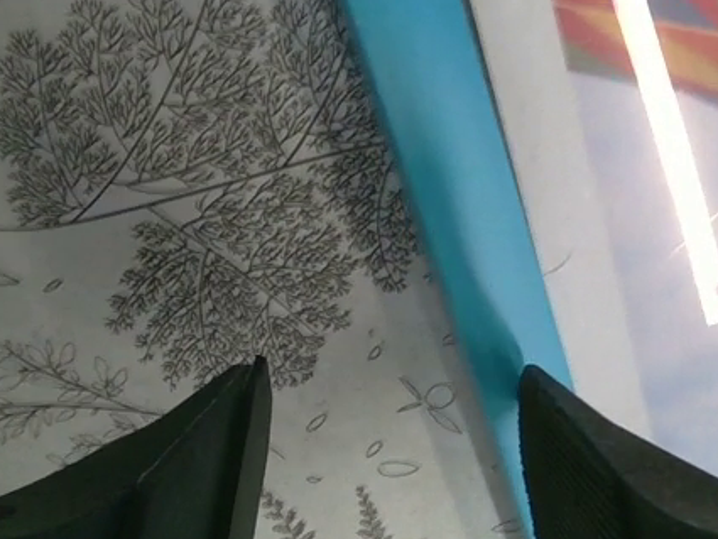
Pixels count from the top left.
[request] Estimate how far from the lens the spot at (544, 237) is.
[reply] 16.4 centimetres or so.
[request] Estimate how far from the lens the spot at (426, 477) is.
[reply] 17.6 centimetres or so.
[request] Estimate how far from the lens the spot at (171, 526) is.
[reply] 8.7 centimetres or so.
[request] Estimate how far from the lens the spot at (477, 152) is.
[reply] 15.3 centimetres or so.
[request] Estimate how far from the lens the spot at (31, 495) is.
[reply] 8.1 centimetres or so.
